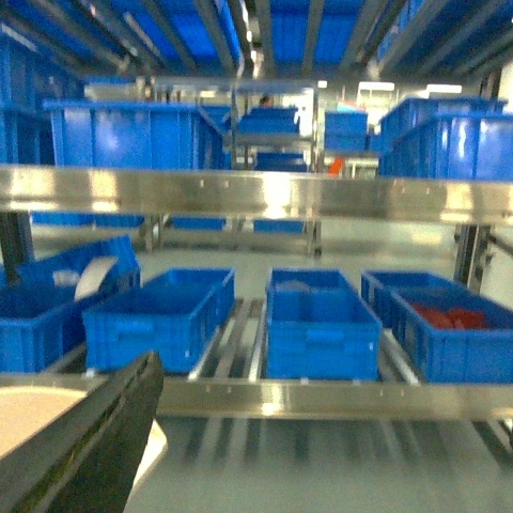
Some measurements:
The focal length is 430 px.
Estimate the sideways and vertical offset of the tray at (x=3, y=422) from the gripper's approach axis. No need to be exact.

23 centimetres to the left / 20 centimetres down

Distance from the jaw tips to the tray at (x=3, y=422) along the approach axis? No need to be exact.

approx. 15 centimetres

